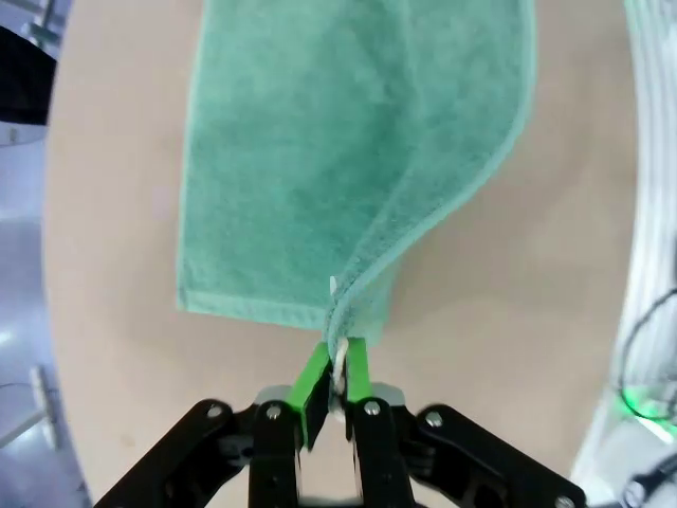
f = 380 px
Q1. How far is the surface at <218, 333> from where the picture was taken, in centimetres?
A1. Looks like 32.7 centimetres.

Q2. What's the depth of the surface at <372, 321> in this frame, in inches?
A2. Maybe 12.2 inches.

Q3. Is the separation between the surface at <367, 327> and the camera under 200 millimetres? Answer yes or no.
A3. no

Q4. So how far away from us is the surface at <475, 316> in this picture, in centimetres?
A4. It's 30.3 centimetres away.

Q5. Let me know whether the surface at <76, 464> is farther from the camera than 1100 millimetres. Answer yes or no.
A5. yes

